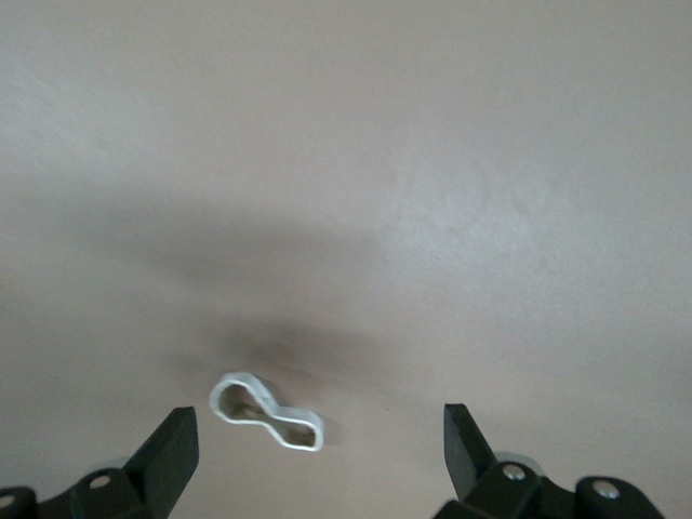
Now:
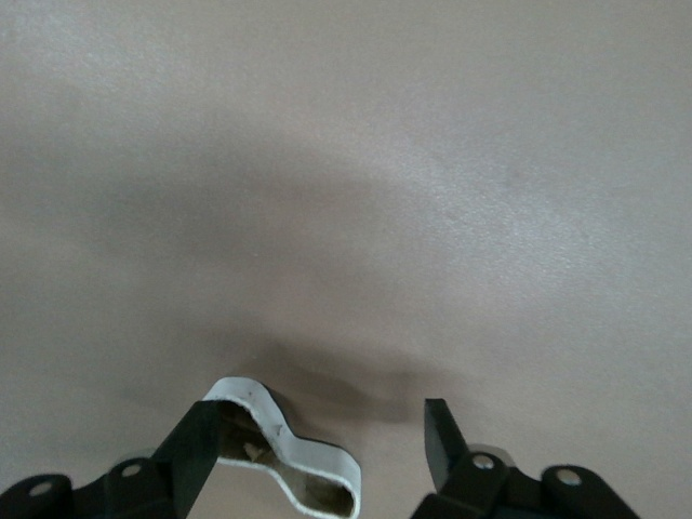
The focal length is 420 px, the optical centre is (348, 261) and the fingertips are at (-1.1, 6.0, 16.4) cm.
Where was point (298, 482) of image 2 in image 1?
[282, 429]
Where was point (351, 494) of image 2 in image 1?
[316, 433]
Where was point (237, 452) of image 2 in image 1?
[242, 413]
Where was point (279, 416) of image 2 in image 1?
[267, 393]
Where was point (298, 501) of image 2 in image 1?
[283, 438]
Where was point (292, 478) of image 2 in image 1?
[277, 425]
